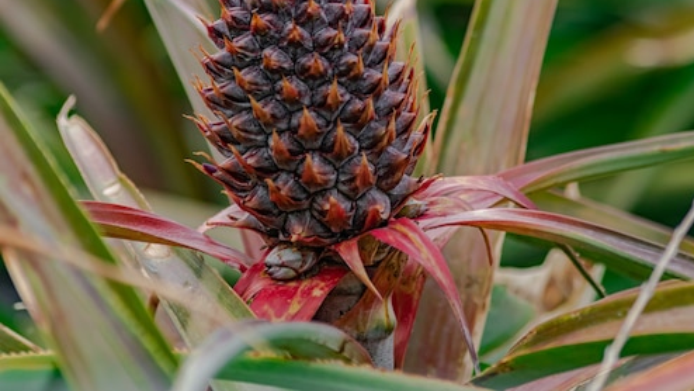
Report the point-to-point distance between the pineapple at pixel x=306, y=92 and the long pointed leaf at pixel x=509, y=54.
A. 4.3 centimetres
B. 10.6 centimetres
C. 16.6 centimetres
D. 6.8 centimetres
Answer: C
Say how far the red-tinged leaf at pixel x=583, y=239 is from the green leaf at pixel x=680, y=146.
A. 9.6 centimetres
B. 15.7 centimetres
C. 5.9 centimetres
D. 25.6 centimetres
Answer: A
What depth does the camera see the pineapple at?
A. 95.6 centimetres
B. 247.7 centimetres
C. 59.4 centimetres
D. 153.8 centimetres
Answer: C
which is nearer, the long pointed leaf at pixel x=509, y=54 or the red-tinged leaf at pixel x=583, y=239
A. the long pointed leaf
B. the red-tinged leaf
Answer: B
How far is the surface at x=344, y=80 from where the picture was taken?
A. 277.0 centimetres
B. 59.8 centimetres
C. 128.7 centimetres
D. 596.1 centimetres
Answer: B
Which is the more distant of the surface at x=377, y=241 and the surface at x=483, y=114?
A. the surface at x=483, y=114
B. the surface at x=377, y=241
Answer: A
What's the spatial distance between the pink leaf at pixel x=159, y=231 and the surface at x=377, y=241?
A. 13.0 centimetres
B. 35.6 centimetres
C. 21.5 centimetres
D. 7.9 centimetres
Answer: D
